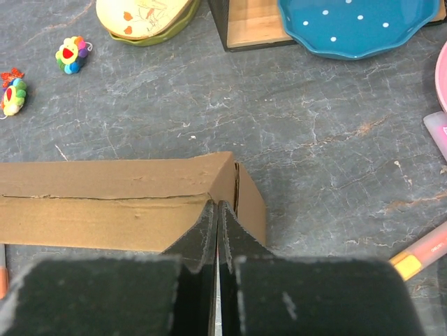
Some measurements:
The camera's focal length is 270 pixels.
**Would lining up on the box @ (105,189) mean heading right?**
No

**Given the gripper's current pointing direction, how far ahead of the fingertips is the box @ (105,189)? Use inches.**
1.2

